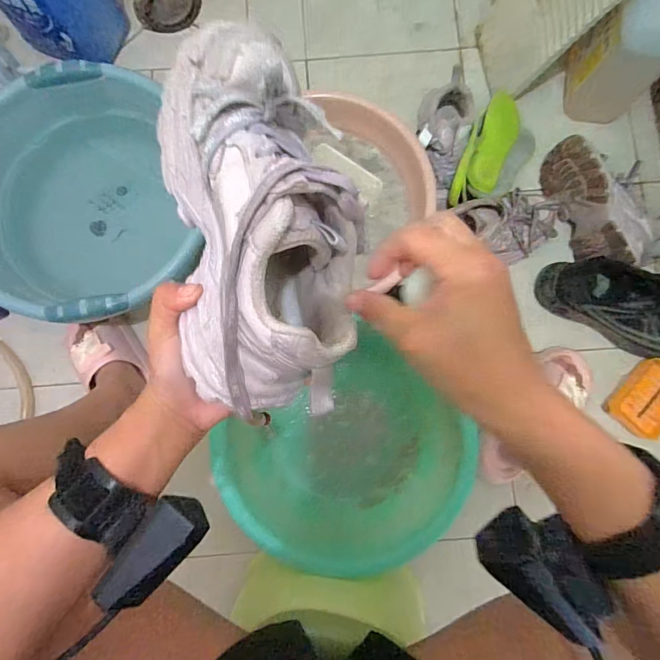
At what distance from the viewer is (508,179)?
0.680 meters

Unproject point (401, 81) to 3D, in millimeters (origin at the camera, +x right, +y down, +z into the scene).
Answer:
(130, -449, 737)

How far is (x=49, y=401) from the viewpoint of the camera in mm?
685

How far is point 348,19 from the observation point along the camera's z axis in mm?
759

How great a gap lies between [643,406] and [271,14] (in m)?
0.941

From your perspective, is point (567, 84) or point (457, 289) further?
point (567, 84)

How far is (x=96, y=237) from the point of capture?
2.270ft

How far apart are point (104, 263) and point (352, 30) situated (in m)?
0.617

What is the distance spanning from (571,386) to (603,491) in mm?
507

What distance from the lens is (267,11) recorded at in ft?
2.462

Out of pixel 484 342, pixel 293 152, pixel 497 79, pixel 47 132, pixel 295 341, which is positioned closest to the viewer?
pixel 484 342

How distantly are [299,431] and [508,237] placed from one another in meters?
0.472

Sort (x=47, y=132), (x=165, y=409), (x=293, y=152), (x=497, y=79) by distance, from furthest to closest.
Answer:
(x=497, y=79) → (x=47, y=132) → (x=165, y=409) → (x=293, y=152)

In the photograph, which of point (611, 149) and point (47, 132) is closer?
point (47, 132)

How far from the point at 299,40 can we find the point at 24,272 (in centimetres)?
61.6

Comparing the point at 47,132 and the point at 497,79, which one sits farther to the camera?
the point at 497,79

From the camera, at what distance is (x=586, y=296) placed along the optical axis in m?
0.644

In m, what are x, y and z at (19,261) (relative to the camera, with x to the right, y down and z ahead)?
(-0.471, -0.105, 0.618)

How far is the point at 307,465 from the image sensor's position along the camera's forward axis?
680mm

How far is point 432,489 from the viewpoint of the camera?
0.643 meters

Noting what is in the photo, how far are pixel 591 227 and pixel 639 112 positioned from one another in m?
0.257

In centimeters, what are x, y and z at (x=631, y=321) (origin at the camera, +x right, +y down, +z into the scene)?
(49.1, -1.5, 66.2)

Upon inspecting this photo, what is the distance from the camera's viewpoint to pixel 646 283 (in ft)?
2.089
